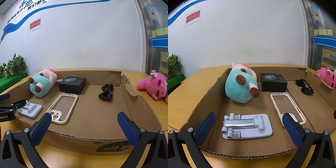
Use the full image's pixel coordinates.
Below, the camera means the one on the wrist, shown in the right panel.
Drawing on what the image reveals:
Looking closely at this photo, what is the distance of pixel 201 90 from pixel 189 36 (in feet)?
2.742

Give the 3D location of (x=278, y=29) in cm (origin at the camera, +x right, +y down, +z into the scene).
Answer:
(29.6, -60.3, 68.6)

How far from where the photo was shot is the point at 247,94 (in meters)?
0.210

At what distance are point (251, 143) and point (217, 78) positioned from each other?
0.438m

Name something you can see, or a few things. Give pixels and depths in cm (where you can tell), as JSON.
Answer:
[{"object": "cream phone case", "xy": [287, 107], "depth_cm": 22.4}, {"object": "wooden table", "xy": [177, 95]}, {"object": "shallow cardboard tray", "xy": [205, 98], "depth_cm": 14.8}, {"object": "pink plush", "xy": [328, 77]}, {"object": "black box", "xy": [273, 82], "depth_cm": 29.0}, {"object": "folded grey phone stand", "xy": [246, 126], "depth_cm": 14.7}]

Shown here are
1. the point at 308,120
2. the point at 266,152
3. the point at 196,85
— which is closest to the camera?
the point at 266,152

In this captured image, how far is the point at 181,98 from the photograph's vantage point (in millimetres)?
268

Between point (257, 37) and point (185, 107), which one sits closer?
point (185, 107)

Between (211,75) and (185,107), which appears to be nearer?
(185,107)

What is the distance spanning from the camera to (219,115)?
20.0 centimetres

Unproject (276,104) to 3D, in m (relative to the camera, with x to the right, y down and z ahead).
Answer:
(0.079, 0.065, 0.240)

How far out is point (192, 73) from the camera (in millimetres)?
821

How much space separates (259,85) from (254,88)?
16.7 centimetres

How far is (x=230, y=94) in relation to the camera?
213mm

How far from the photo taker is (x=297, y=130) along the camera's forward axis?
6.2cm

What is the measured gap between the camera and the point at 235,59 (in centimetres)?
81.4

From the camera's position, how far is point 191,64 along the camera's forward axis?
771 millimetres

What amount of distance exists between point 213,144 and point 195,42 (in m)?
1.013
